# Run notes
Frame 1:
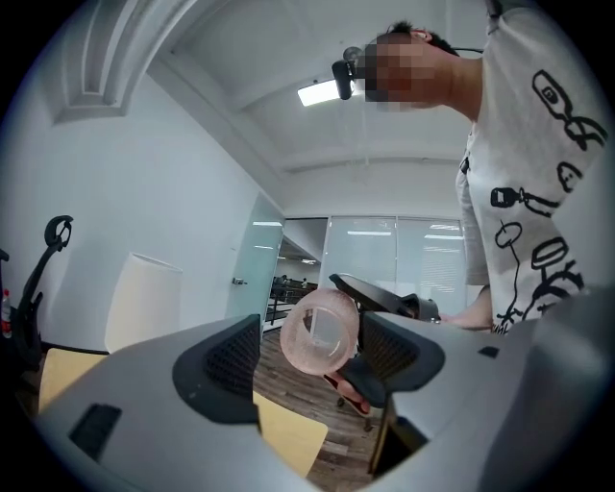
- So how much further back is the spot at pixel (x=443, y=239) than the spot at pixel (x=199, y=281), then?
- 0.40 m.
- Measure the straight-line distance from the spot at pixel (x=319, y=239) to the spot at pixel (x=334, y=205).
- 1.90 m.
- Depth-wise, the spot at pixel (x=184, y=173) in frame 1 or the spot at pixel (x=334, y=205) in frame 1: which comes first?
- The spot at pixel (x=184, y=173) in frame 1.
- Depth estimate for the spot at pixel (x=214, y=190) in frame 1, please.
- 1.47 m.
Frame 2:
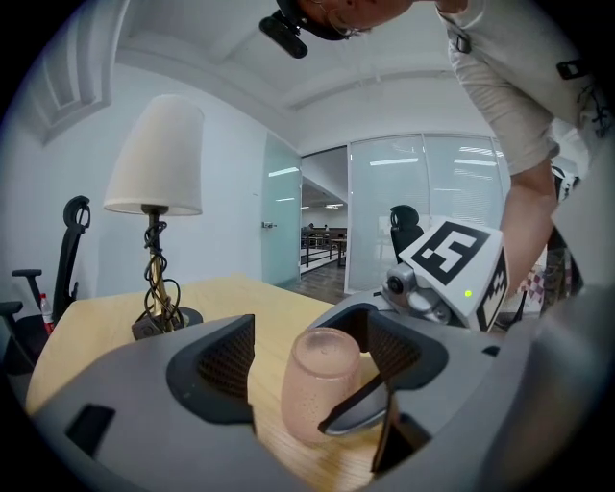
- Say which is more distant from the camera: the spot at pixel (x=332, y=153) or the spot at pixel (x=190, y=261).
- The spot at pixel (x=332, y=153).
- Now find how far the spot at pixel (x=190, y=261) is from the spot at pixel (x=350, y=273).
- 2.05 m.
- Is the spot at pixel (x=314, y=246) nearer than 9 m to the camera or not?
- Yes.
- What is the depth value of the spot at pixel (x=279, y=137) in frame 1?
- 2.25 m.
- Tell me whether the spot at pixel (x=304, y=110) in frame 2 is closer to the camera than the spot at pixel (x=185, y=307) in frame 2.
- No.
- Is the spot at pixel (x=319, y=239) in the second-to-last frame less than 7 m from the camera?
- Yes.
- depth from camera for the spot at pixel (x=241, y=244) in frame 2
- 1.65 m.
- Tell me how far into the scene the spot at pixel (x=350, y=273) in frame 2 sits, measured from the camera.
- 2.16 m.
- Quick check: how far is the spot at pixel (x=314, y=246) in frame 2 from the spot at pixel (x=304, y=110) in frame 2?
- 3.46 m.
